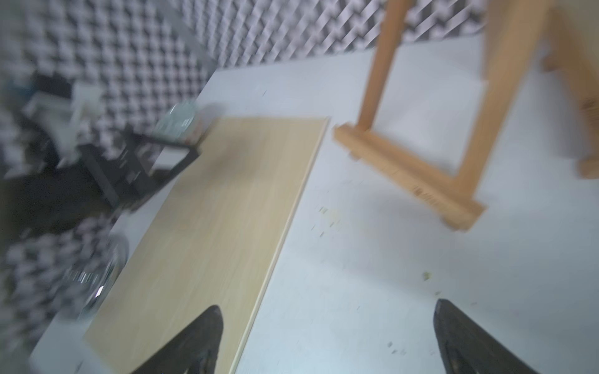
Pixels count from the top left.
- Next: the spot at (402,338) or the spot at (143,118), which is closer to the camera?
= spot at (402,338)
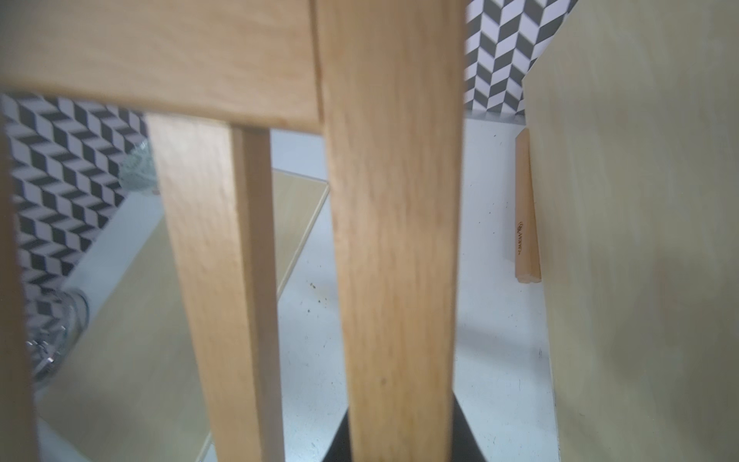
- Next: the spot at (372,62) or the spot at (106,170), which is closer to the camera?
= spot at (372,62)
